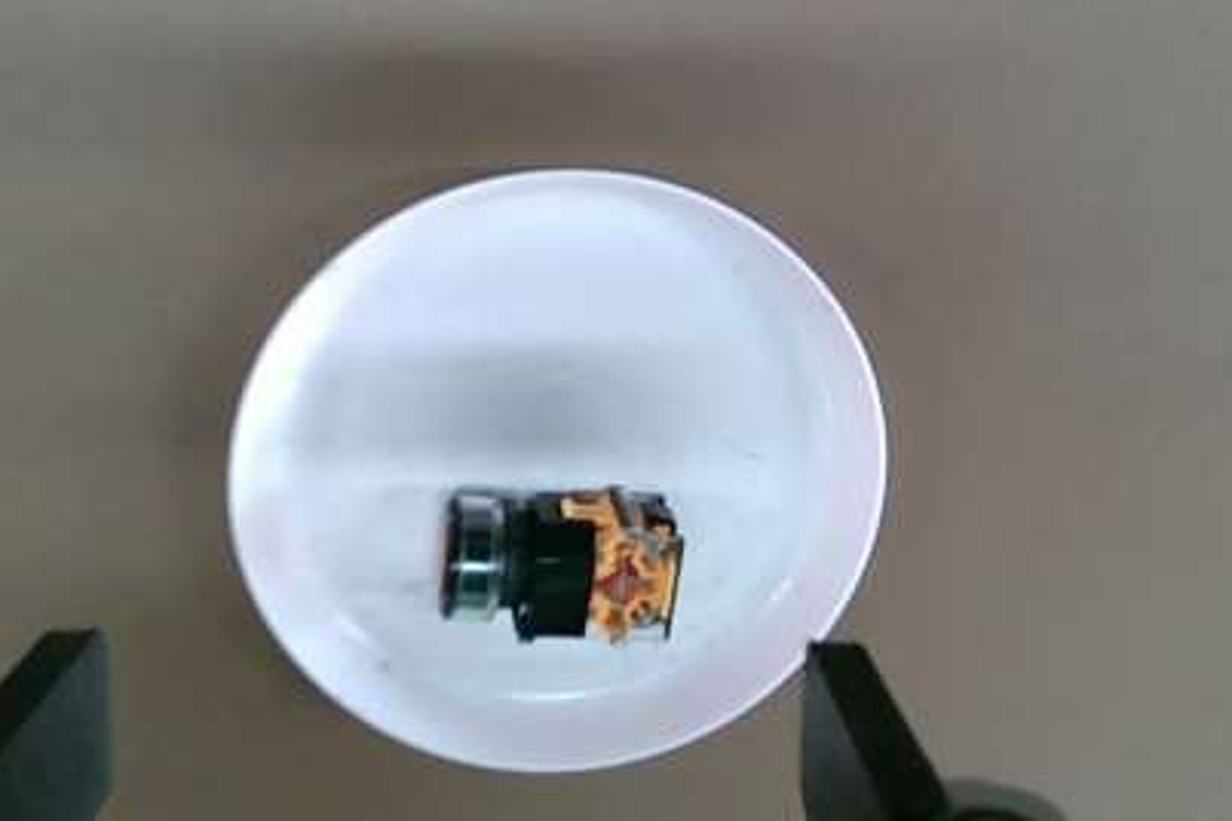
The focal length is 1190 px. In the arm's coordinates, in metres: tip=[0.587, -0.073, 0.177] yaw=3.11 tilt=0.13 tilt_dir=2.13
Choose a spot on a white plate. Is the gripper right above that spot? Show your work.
White plate: pixel (531, 332)
Going straight down, the gripper lands at: (452, 312)
Offset right in the picture: about 0.022 m
Offset up in the picture: about -0.007 m
Picture right, in the arm's axes = (cos(yaw), sin(yaw)) = (cos(3.11), sin(3.11)) = (-1.000, 0.032)
Picture up, in the arm's axes = (-sin(yaw), cos(yaw)) = (-0.032, -1.000)
Move = offset right * picture right + offset up * picture up = 0.022 * (-1.000, 0.032) + (-0.007) * (-0.032, -1.000) = (-0.022, 0.008) m
New position = tip + move = (0.587, -0.073) + (-0.022, 0.008) = (0.565, -0.065) m
Length of the move = sqrt((-0.022)^2 + 0.008^2) = 0.023 m
Lined up (within 0.02 m)? 0.023 >= 0.02, so no
